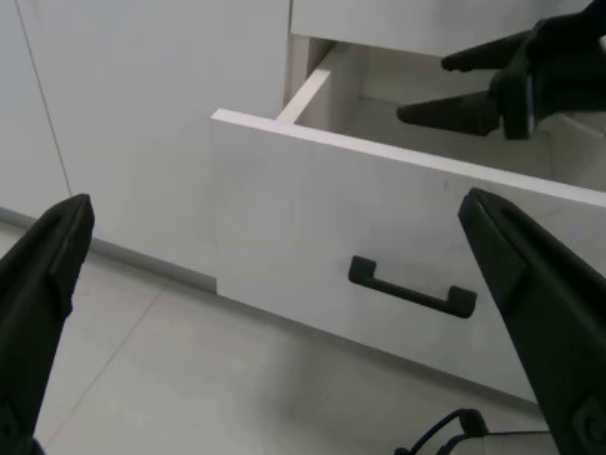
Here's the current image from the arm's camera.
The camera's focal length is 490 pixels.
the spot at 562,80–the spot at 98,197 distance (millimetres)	665
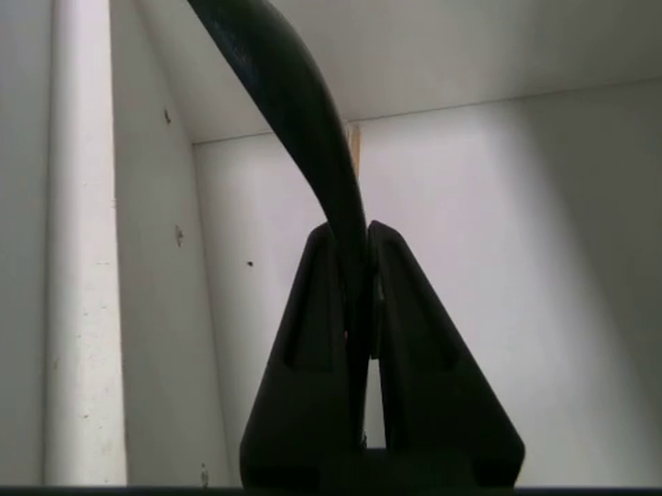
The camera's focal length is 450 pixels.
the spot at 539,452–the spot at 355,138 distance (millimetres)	199
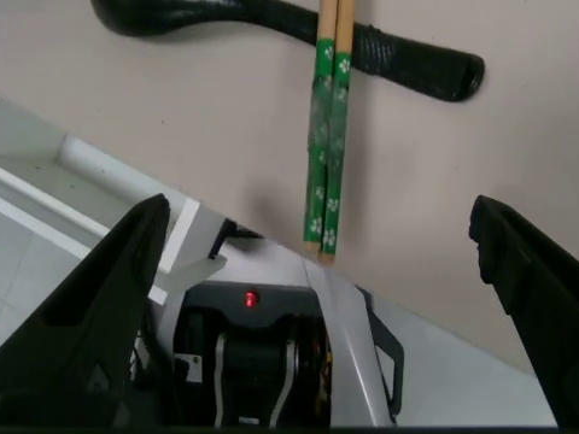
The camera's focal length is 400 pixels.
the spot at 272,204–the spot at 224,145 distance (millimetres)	34
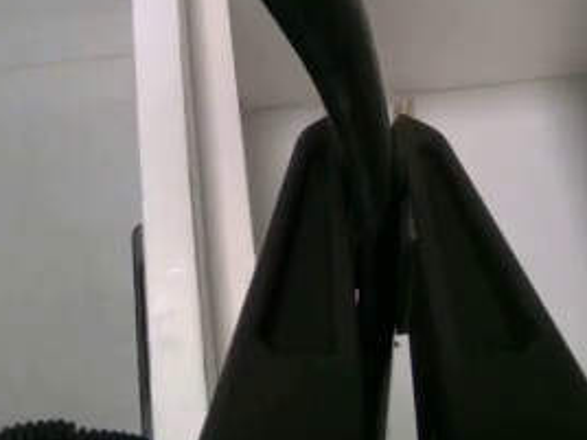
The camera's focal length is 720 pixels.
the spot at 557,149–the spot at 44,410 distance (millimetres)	559
